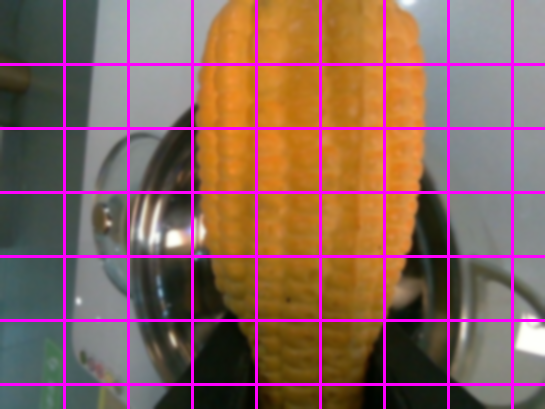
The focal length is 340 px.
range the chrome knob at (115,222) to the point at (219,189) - 415 mm
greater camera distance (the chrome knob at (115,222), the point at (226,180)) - the chrome knob at (115,222)
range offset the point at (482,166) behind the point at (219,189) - 187 mm
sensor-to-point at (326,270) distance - 63 mm
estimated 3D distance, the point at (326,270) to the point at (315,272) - 2 mm
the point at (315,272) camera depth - 63 mm
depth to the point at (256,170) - 63 mm
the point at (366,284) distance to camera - 64 mm
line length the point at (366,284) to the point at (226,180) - 33 mm
